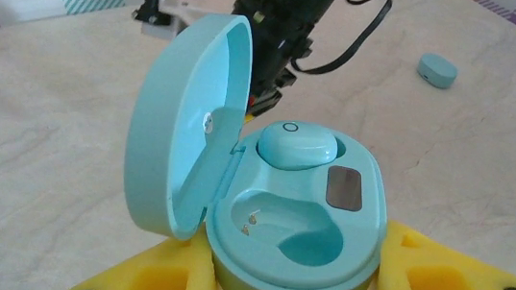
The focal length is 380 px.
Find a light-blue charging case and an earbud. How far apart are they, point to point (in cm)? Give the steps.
Light-blue charging case: pixel (219, 183), depth ≈ 8.9 cm
Earbud: pixel (290, 145), depth ≈ 9.5 cm
Difference in the image plane ≈ 1.9 cm
Depth difference = 9.5 − 8.9 = 0.6 cm
Distance = √(difference in the image plane² + depth difference²) = √(1.9² + 0.6²) = 2.0 cm
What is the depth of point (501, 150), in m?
0.466
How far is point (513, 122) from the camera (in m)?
0.509
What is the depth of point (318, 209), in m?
0.084
